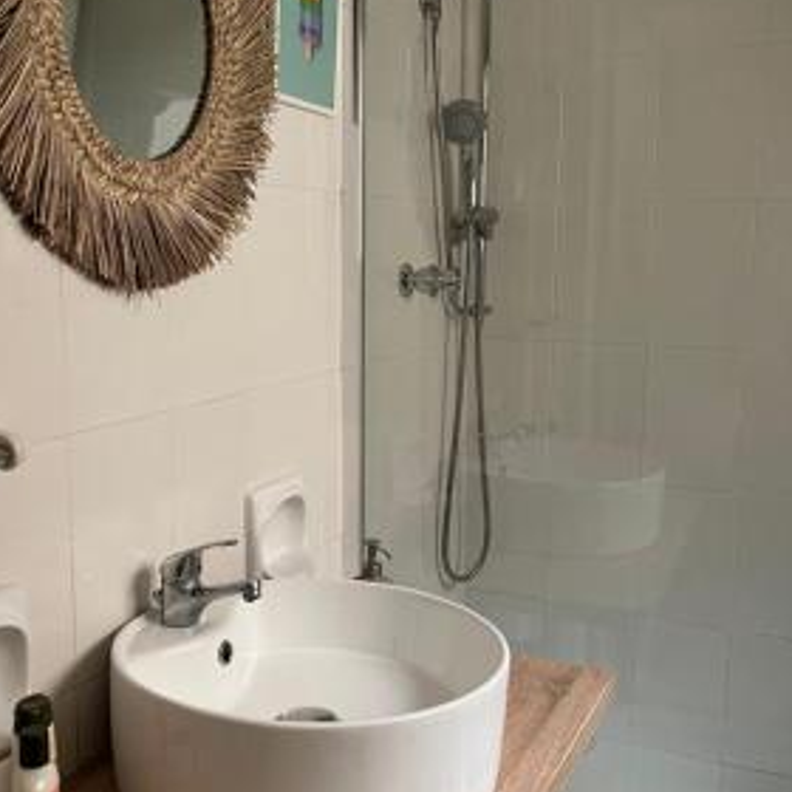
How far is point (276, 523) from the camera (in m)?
1.623
